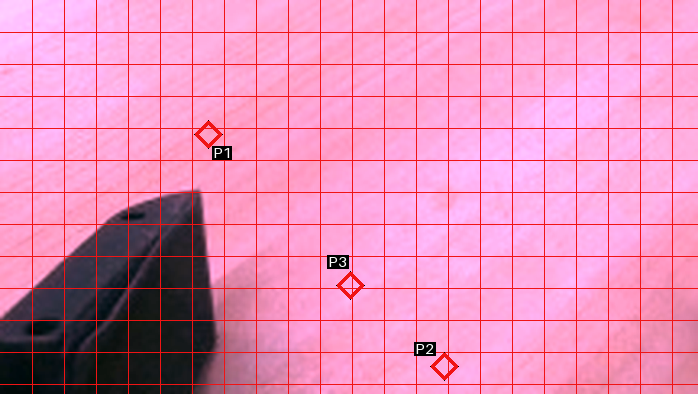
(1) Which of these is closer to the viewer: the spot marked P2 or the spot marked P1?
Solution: The spot marked P2.
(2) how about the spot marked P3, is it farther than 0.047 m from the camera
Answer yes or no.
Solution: Yes.
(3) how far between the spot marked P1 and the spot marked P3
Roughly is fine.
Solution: Approximately 0.04 m.
